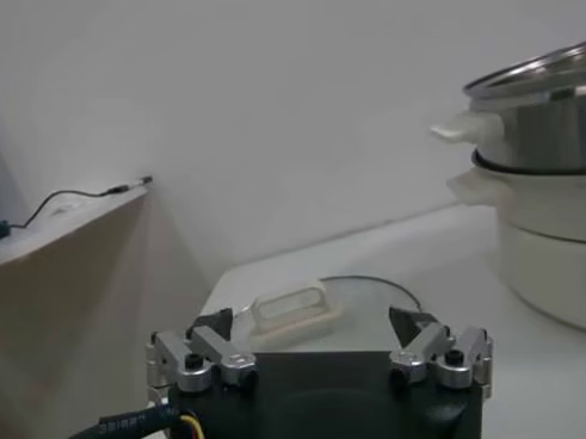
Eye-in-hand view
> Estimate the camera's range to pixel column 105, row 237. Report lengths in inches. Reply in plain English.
Pixel column 105, row 237 is at a depth of 30.7 inches.
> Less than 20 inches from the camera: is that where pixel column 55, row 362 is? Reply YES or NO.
NO
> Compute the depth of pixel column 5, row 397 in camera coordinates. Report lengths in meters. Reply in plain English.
Pixel column 5, row 397 lies at roughly 0.915 meters from the camera.
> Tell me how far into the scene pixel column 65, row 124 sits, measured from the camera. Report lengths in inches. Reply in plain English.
Along the camera's viewing axis, pixel column 65, row 124 is 28.5 inches out.
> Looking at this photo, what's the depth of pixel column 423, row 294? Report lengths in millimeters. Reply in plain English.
Looking through the camera, pixel column 423, row 294 is about 471 millimeters away.
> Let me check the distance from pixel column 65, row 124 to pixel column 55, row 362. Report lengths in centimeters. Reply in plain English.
The actual distance between pixel column 65, row 124 and pixel column 55, row 362 is close to 53.3 centimeters.
